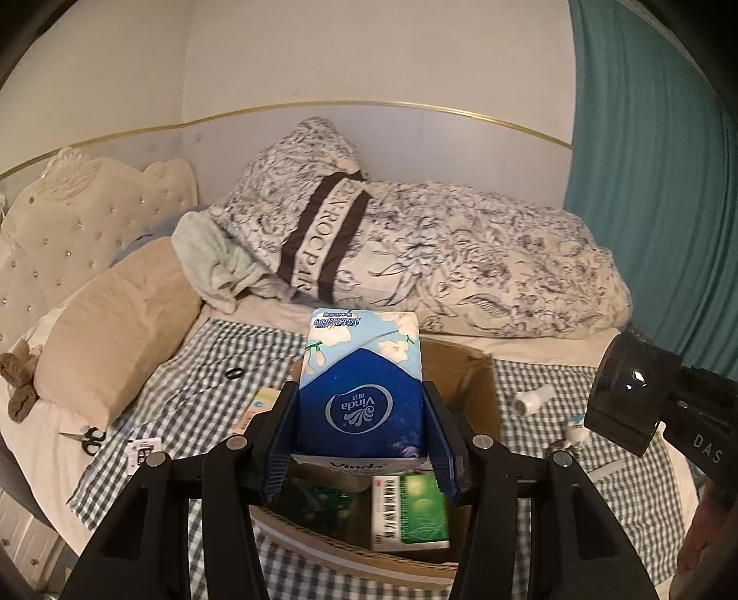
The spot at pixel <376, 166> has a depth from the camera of 115.3 cm.
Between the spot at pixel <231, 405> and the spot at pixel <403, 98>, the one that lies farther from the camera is the spot at pixel <403, 98>.
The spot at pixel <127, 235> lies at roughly 93.7 cm from the camera.
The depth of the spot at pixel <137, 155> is 93.5 cm.
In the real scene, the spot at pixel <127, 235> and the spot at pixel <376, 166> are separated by 118.6 cm, point to point.
